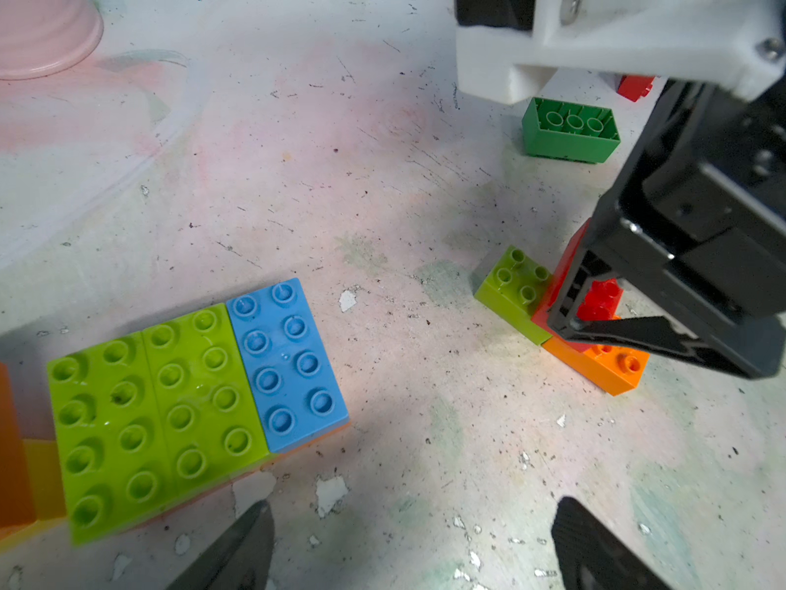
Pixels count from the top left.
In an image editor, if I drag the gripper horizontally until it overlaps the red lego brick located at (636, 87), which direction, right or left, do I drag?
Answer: Right.
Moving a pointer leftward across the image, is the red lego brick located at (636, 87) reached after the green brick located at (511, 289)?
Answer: No.
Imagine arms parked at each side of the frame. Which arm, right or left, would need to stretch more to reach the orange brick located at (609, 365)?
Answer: Left.
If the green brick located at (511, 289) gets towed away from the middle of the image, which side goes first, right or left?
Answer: Right.
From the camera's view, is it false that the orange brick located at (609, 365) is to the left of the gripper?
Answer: Yes.
